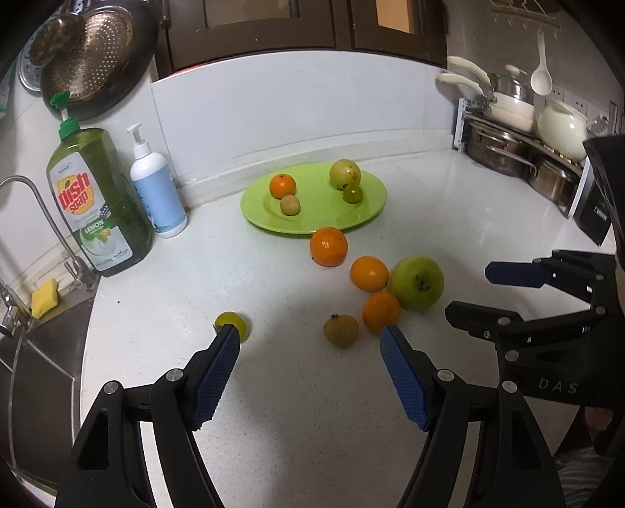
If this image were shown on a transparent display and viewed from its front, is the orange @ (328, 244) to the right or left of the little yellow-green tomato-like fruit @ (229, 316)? right
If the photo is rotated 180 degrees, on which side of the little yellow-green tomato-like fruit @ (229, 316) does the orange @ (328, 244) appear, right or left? left
